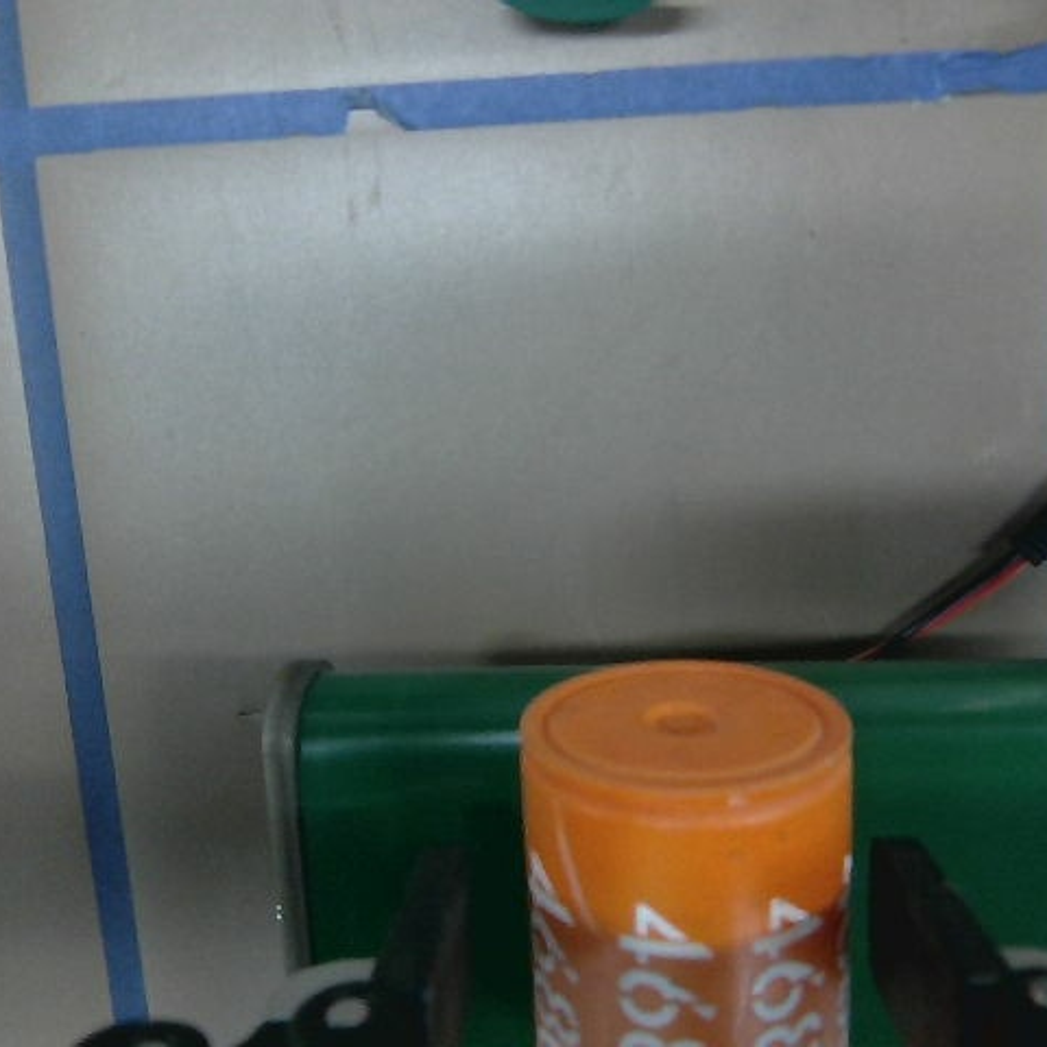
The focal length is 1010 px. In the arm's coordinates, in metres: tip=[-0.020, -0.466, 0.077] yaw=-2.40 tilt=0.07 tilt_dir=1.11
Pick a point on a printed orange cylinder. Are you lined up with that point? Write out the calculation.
Printed orange cylinder: pixel (683, 784)
Where the gripper would land: (665, 889)
Error right in the image ≈ 0.002 m
Error up in the image ≈ 0.029 m
Image right, in the arm's axes = (cos(yaw), sin(yaw)) = (cos(-2.40), sin(-2.40)) = (-0.737, -0.675)
Image up, in the arm's axes = (-sin(yaw), cos(yaw)) = (0.675, -0.737)
Move = error right * image right + error up * image up = 0.002 * (-0.737, -0.675) + 0.029 * (0.675, -0.737) = (0.018, -0.023) m
Target = tip + move = (-0.020, -0.466) + (0.018, -0.023) = (-0.002, -0.489) m
Length of the move = sqrt(0.018^2 + (-0.023)^2) = 0.029 m
Lined up (within 0.02 m)? 0.029 >= 0.02, so no
